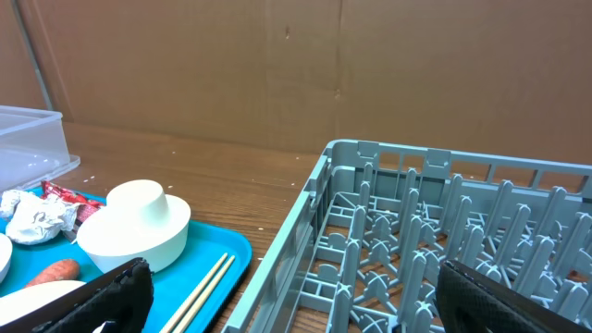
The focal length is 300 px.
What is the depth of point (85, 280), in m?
0.328
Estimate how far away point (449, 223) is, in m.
0.395
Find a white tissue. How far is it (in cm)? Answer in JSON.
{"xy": [42, 216], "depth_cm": 36.9}
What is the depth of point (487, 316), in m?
0.071
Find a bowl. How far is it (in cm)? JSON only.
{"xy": [139, 227], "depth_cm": 32.2}
